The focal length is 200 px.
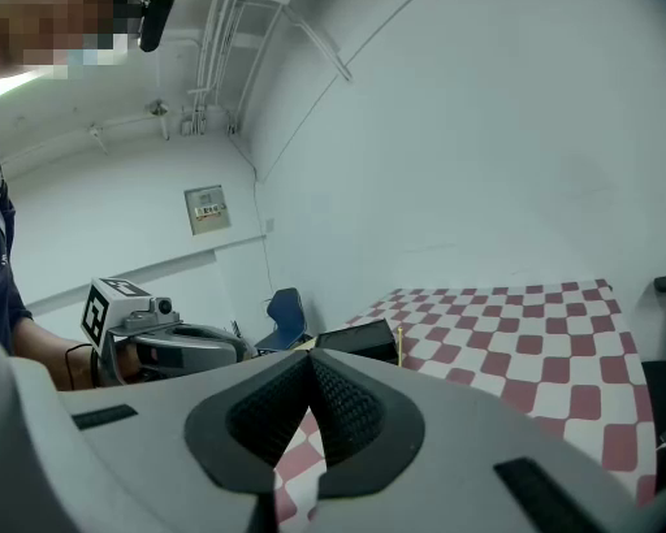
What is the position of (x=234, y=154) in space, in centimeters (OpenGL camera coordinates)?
(-128.8, 150.4, -217.9)

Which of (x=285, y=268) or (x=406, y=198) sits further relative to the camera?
(x=285, y=268)

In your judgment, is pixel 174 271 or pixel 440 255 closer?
pixel 440 255

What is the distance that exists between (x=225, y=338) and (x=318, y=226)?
4.812 feet

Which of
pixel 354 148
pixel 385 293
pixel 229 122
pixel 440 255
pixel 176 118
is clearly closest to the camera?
pixel 440 255

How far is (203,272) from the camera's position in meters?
1.978

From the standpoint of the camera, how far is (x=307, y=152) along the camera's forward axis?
139.2cm

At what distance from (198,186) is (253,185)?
0.699m

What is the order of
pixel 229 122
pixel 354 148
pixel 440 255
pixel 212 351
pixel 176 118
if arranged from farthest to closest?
pixel 229 122, pixel 176 118, pixel 354 148, pixel 440 255, pixel 212 351

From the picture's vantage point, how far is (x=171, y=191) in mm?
1731

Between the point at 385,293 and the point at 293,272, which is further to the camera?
the point at 293,272

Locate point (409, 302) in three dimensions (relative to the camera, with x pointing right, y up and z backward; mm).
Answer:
(368, -174, -928)

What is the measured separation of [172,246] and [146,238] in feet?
1.038

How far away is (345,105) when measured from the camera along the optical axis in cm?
98.6

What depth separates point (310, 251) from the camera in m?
1.806

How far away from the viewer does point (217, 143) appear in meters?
2.044

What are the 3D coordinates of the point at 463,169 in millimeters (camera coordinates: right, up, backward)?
(547, 386, -688)

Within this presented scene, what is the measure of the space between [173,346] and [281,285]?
2.277 m

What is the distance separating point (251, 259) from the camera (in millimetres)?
2299

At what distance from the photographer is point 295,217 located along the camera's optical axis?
1.822m

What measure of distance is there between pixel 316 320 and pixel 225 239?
1.420 metres

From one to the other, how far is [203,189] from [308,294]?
1.786 metres

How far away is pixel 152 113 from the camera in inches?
41.77
